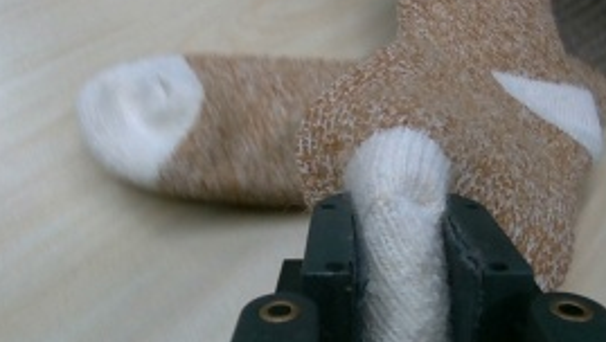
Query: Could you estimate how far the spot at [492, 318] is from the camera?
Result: Close to 71 millimetres.
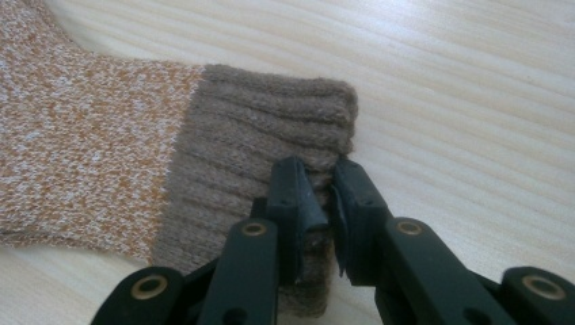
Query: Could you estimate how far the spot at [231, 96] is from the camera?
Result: Close to 120 millimetres.
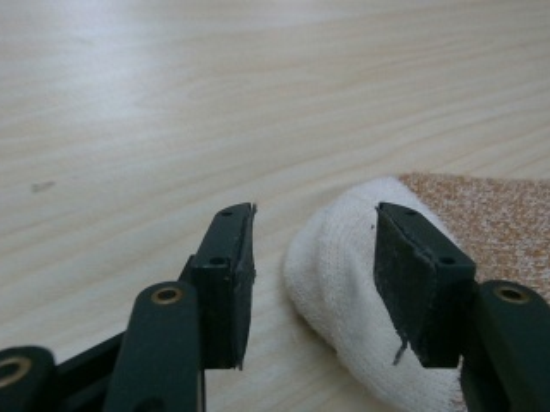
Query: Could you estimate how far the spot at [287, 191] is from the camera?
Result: Close to 173 millimetres.
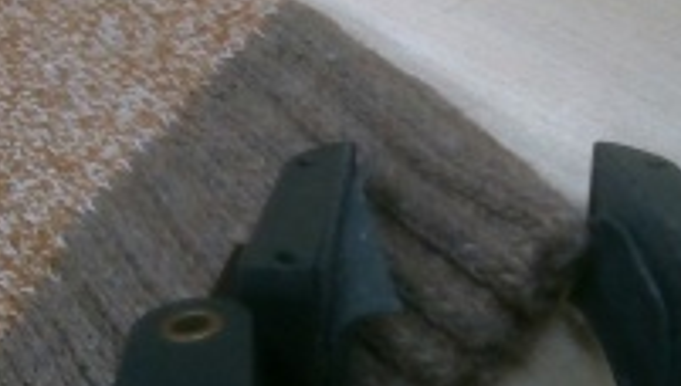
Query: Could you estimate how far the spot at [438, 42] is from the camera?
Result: Close to 129 millimetres.
